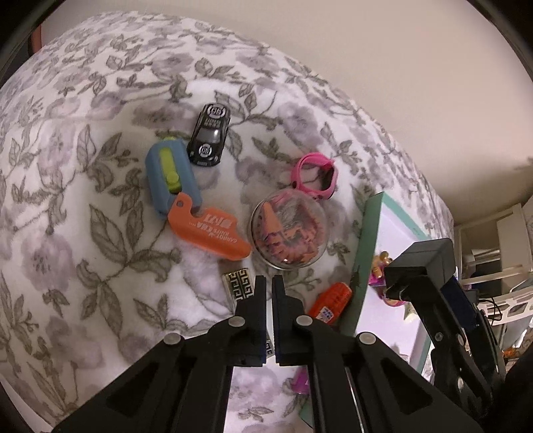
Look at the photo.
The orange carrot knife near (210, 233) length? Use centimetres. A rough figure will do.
7 centimeters
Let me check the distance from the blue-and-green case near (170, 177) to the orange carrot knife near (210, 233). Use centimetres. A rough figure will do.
6 centimeters
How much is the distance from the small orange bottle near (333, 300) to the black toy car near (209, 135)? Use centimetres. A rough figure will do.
19 centimeters
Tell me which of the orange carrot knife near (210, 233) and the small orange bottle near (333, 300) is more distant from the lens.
the small orange bottle
